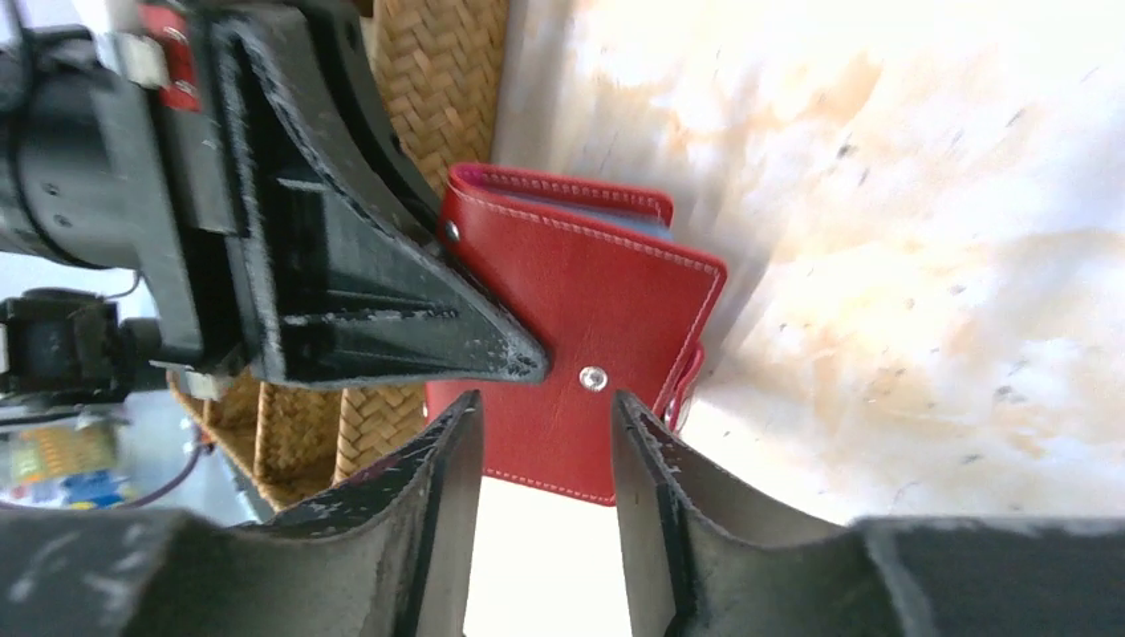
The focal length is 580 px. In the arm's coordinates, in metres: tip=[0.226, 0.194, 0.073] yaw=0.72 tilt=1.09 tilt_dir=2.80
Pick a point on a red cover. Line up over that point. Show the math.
Red cover: pixel (610, 291)
Where the gripper would land: (646, 388)
Offset right in the picture ≈ 0.000 m
Offset up in the picture ≈ 0.029 m
Picture right, in the arm's axes = (cos(yaw), sin(yaw)) = (cos(0.72), sin(0.72)) = (0.752, 0.659)
Picture up, in the arm's axes = (-sin(yaw), cos(yaw)) = (-0.659, 0.752)
Move = offset right × picture right + offset up × picture up = 0.000 × (0.752, 0.659) + 0.029 × (-0.659, 0.752) = (-0.019, 0.022) m
New position = tip + move = (0.226, 0.194) + (-0.019, 0.022) = (0.207, 0.216) m
Length of the move = √((-0.019)² + 0.022²) = 0.029 m
Lined up to begin with (within 0.02 m)? 0.029 ≥ 0.02, so no
